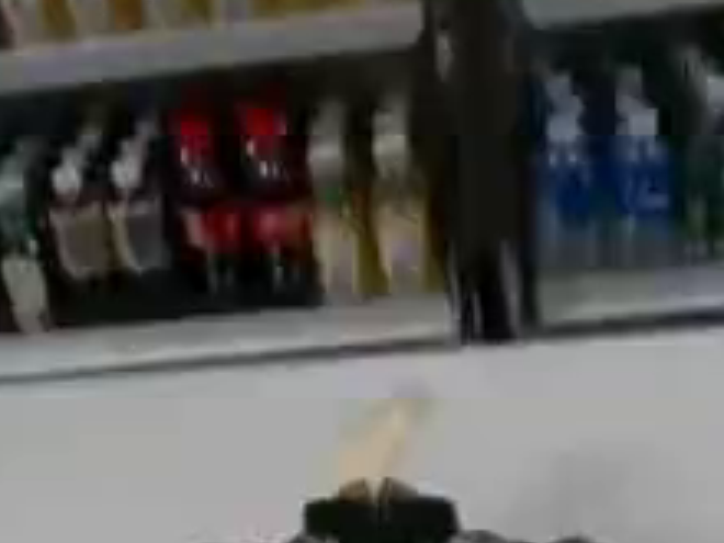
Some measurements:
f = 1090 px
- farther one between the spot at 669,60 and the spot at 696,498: spot at 669,60
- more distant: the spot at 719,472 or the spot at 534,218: spot at 534,218
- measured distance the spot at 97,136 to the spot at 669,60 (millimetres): 669
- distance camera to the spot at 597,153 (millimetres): 1176
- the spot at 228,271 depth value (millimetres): 1232
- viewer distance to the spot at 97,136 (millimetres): 1289
